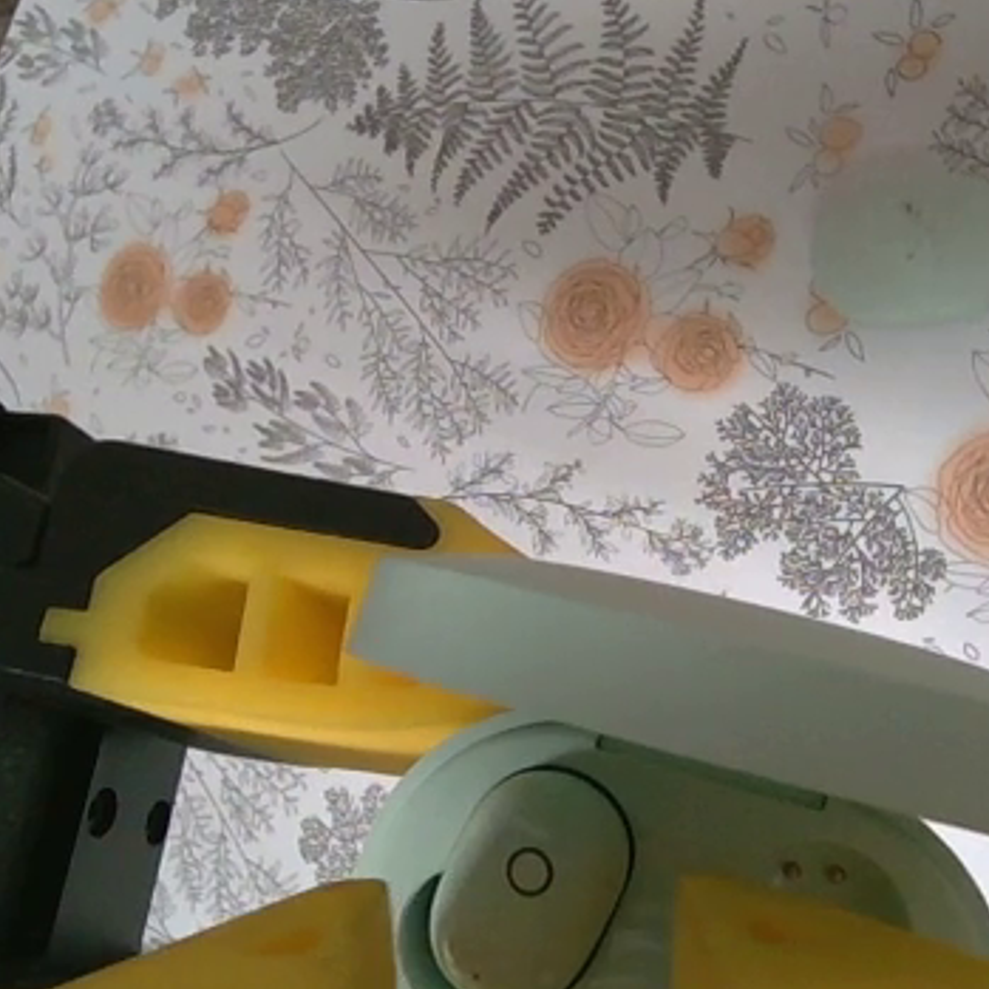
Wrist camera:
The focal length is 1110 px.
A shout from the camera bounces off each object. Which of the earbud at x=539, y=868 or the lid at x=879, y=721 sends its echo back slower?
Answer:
the earbud
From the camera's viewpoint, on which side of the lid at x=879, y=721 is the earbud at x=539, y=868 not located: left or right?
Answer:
right
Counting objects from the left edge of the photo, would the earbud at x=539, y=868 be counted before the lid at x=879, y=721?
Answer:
yes
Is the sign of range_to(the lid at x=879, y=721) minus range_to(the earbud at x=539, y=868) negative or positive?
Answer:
negative
